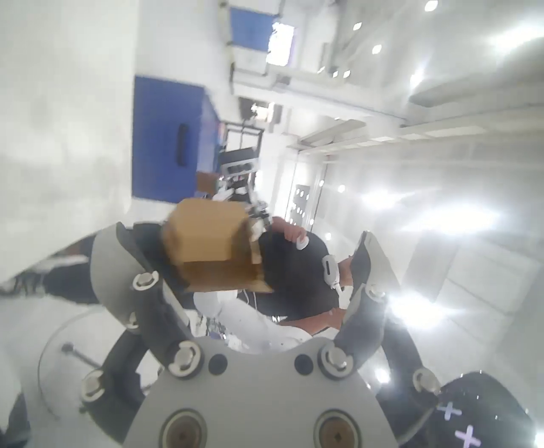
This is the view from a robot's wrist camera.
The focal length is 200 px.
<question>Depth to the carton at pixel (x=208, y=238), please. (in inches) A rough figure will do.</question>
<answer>about 7 inches</answer>
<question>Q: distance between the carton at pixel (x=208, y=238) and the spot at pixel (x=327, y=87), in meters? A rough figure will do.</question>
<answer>about 6.57 meters</answer>
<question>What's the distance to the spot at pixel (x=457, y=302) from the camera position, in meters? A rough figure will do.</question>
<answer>about 4.17 meters</answer>
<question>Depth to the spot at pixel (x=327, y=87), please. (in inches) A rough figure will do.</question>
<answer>about 210 inches</answer>
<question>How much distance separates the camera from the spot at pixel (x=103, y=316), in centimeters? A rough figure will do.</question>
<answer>about 161 centimeters</answer>
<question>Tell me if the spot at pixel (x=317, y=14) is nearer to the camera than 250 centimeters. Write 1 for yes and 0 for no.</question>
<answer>0</answer>
